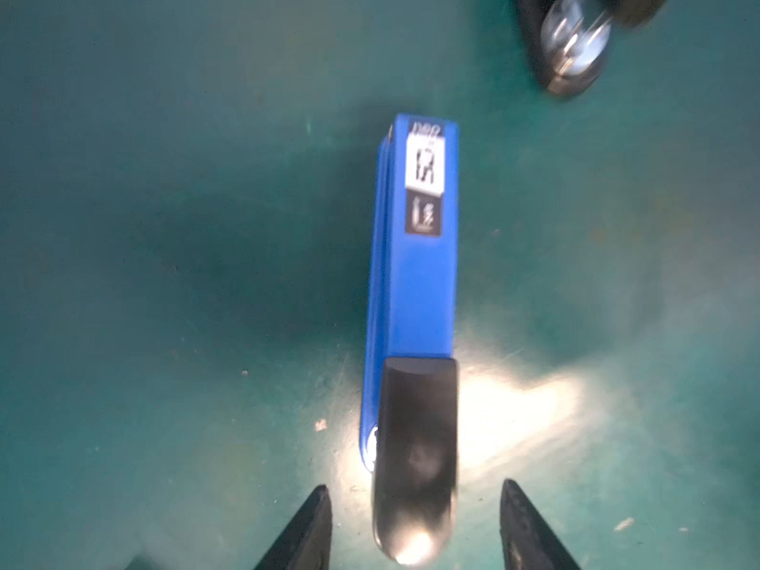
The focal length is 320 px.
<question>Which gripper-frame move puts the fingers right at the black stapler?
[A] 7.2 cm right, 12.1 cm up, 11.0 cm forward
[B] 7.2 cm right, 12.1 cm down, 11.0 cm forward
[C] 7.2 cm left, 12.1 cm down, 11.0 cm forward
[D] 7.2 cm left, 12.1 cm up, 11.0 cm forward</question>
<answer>A</answer>
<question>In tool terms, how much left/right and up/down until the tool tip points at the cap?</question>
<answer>0.2 cm right, 0.3 cm up</answer>
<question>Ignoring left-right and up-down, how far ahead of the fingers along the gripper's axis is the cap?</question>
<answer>1.3 cm</answer>
